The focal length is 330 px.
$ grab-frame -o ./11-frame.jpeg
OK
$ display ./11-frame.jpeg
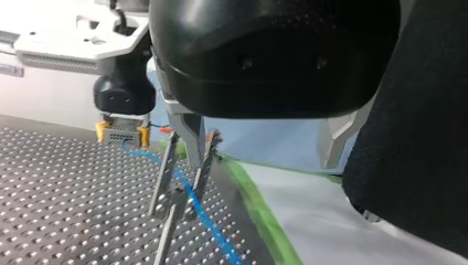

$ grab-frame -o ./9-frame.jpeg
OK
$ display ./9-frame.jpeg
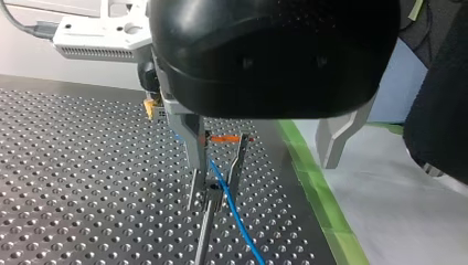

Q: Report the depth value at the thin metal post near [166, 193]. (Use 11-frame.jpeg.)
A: 8.5 inches from the camera.
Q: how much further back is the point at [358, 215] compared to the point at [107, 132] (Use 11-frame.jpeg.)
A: 10.1 inches.
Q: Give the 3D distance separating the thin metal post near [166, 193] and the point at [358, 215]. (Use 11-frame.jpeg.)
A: Approximately 22.3 inches.
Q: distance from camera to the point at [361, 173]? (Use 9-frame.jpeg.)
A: It's roughly 21.7 inches from the lens.
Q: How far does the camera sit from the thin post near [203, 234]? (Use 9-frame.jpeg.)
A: 9.5 inches.
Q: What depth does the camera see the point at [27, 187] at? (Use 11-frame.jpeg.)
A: 15.5 inches.
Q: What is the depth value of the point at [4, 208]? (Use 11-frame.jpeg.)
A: Roughly 13.7 inches.
